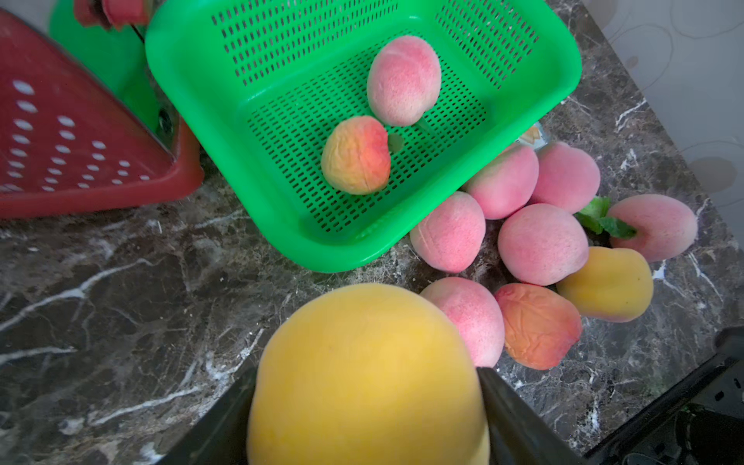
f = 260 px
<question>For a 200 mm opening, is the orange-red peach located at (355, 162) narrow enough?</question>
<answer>Yes.</answer>
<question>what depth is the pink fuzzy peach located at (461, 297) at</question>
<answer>224 mm.</answer>
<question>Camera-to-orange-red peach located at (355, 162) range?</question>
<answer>241 mm.</answer>
